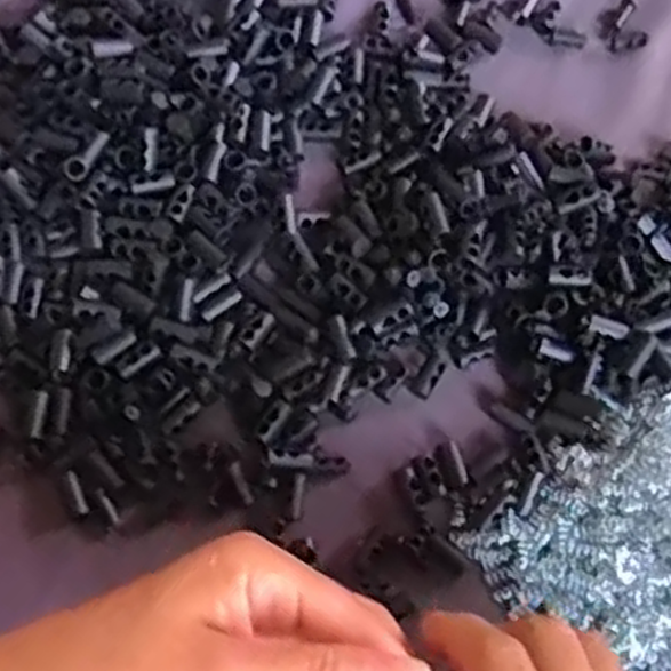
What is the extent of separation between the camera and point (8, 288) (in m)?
0.38

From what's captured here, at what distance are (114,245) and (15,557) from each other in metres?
0.13

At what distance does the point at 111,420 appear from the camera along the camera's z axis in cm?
35.5

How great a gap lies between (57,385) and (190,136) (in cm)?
11.8

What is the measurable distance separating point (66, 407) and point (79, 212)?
0.08m

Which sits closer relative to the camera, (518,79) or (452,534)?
(452,534)

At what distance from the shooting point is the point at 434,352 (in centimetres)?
36.4

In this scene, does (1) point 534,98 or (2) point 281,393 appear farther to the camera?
(1) point 534,98

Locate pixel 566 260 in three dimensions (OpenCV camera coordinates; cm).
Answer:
(9.3, -3.0, 36.3)

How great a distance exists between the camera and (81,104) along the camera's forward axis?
1.292 ft

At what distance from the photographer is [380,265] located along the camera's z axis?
370mm

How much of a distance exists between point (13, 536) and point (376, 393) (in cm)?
15.2

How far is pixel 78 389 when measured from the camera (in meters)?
0.36

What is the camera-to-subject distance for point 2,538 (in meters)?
0.36

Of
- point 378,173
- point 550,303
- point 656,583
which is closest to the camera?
point 656,583

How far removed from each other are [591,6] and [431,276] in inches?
6.54

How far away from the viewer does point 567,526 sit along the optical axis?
334 millimetres

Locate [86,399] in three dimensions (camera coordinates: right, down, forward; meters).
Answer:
(-0.097, 0.025, 0.357)

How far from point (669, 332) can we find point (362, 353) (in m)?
0.12

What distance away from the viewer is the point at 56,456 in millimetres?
354

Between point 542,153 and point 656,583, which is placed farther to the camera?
point 542,153

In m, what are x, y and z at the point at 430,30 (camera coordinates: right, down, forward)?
(0.044, -0.140, 0.424)

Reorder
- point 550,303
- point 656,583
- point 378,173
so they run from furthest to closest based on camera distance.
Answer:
1. point 378,173
2. point 550,303
3. point 656,583
